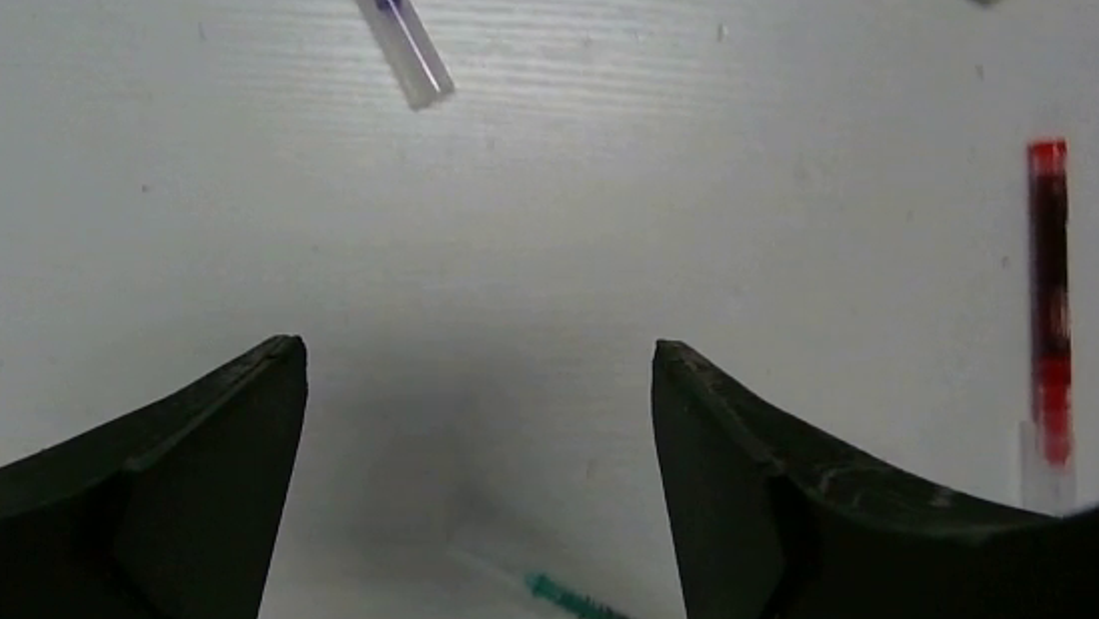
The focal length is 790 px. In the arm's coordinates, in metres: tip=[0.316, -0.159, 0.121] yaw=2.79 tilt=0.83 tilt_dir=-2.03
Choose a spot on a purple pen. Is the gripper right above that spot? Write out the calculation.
Purple pen: pixel (387, 9)
Going straight down, the gripper lands at: (453, 298)
Offset right in the picture ≈ -0.020 m
Offset up in the picture ≈ 0.092 m
Picture right, in the arm's axes = (cos(yaw), sin(yaw)) = (cos(2.79), sin(2.79)) = (-0.939, 0.344)
Picture up, in the arm's axes = (-sin(yaw), cos(yaw)) = (-0.344, -0.939)
Move = offset right × picture right + offset up × picture up = -0.020 × (-0.939, 0.344) + 0.092 × (-0.344, -0.939) = (-0.013, -0.093) m
Goal = tip + move = (0.316, -0.159) + (-0.013, -0.093) = (0.303, -0.252) m
Length of the move = √((-0.013)² + (-0.093)²) = 0.094 m
Lined up (within 0.02 m)? 0.094 ≥ 0.02, so no
